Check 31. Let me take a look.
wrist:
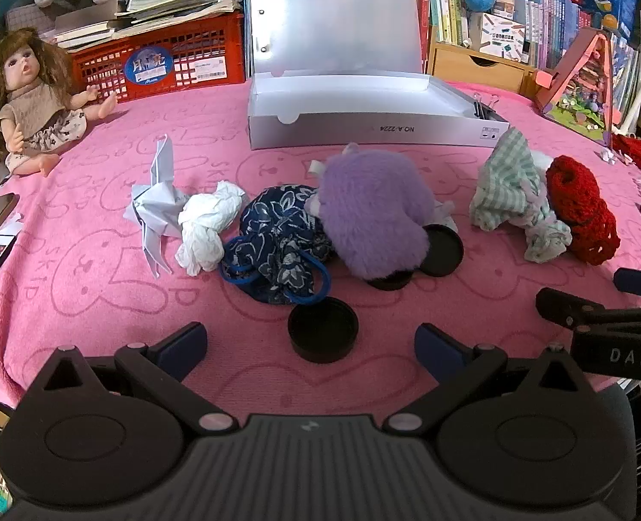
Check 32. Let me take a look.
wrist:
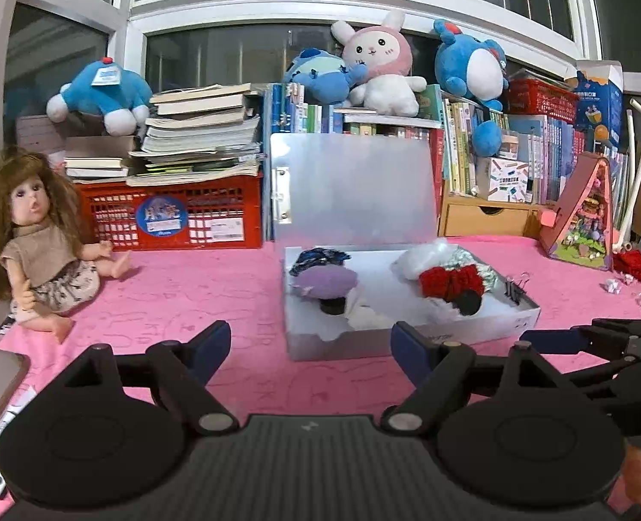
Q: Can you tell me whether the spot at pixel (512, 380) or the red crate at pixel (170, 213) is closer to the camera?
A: spot at pixel (512, 380)
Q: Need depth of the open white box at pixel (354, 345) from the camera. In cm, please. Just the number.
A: 29.5
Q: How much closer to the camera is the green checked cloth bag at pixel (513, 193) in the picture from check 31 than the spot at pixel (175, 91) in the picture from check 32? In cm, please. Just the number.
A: 32.5
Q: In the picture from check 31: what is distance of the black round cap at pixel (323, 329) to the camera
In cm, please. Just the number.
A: 15.2
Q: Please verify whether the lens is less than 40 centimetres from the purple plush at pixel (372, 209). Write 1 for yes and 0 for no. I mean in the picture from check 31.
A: 1
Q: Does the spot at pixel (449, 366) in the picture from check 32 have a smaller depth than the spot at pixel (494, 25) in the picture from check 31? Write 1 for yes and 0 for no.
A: 1
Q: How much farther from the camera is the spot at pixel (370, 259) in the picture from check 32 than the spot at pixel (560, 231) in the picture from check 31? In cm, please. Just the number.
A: 32.2
